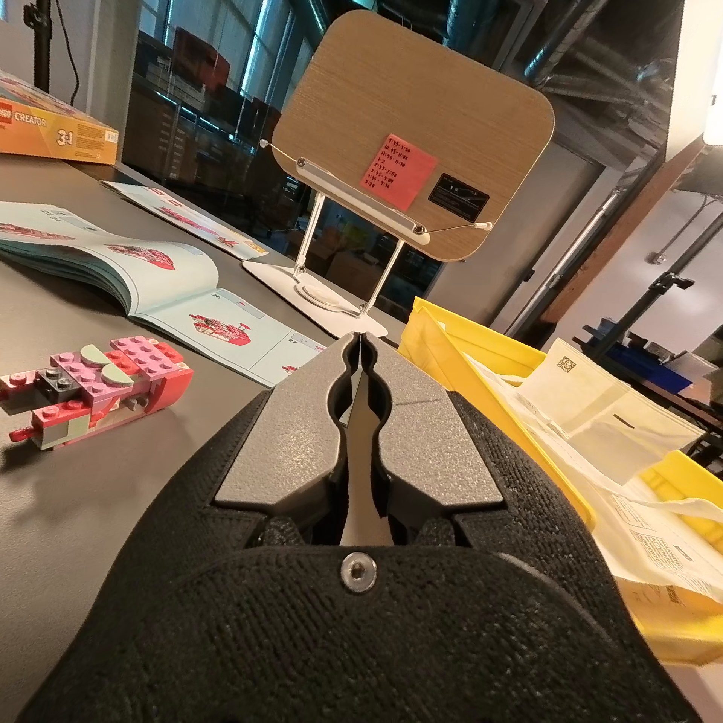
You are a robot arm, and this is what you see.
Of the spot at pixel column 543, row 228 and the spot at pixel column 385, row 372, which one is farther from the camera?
The spot at pixel column 543, row 228
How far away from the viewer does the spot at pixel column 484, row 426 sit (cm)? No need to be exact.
~8cm
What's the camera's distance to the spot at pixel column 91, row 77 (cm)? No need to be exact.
~238cm
